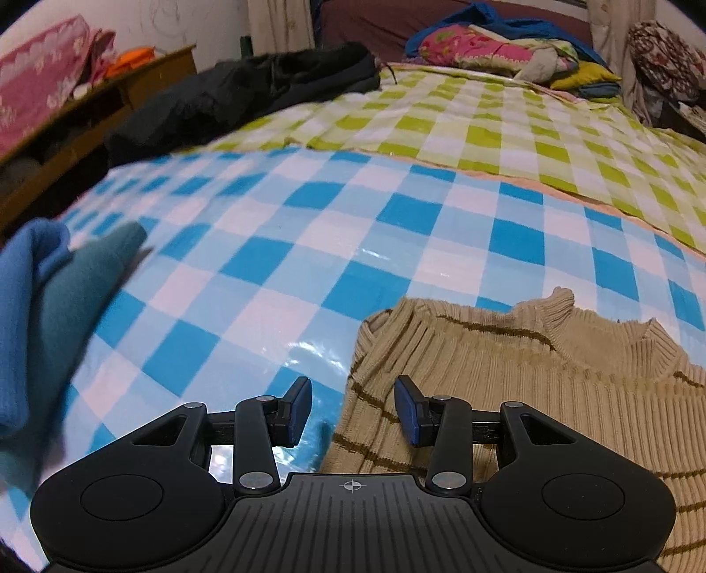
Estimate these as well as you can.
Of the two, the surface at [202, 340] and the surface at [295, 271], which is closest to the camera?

Pretty sure it's the surface at [202, 340].

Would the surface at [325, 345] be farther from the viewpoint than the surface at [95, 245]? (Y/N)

N

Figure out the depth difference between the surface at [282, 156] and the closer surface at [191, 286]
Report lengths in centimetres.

The surface at [282, 156] is 15 cm farther back.

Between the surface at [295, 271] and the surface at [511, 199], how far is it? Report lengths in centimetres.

Estimated: 25 cm.

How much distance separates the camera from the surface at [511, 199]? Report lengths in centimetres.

33 cm or so.

